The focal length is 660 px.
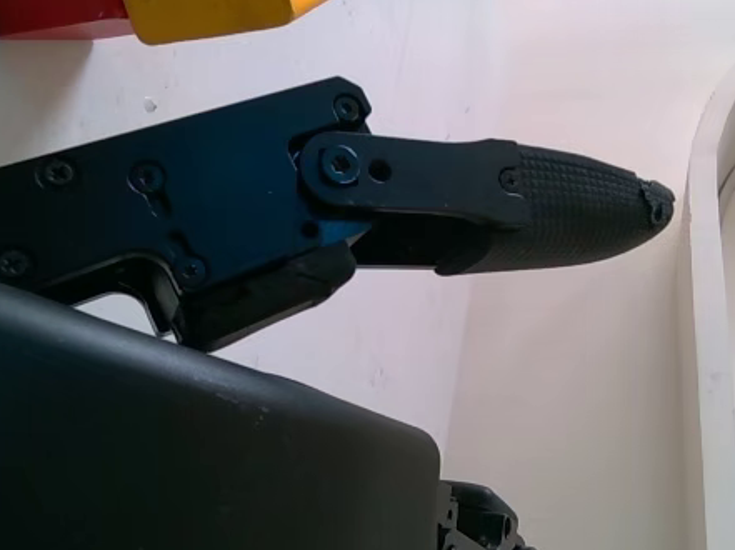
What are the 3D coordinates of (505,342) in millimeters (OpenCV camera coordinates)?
(140, 68, 659)

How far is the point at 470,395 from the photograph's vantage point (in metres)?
0.642

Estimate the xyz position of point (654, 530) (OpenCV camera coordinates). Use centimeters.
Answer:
(23.8, 21.2, 53.3)

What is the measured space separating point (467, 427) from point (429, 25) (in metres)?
0.364

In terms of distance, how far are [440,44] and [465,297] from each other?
0.256 m

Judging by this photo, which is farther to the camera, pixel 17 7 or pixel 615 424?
pixel 615 424

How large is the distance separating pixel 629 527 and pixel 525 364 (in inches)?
6.78

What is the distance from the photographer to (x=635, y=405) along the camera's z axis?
1.939 ft

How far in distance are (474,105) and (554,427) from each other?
0.319 meters

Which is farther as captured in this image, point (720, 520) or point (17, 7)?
point (720, 520)

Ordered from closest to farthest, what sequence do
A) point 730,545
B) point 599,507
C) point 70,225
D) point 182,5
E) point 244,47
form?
1. point 70,225
2. point 182,5
3. point 244,47
4. point 730,545
5. point 599,507

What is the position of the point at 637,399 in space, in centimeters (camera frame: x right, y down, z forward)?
(24.8, 11.4, 59.3)

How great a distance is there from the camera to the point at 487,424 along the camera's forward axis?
0.623 m

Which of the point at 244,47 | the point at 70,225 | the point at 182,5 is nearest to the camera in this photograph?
the point at 70,225

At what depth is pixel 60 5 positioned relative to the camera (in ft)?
0.519

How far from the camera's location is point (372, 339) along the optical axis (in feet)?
1.453

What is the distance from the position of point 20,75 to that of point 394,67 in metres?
0.302

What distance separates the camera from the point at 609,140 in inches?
29.41

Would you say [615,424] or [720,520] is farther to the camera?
[615,424]

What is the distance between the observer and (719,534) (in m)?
0.400

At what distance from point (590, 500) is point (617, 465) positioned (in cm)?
3.9

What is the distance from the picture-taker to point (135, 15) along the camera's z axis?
15.3cm

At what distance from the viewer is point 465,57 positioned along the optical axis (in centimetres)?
61.7
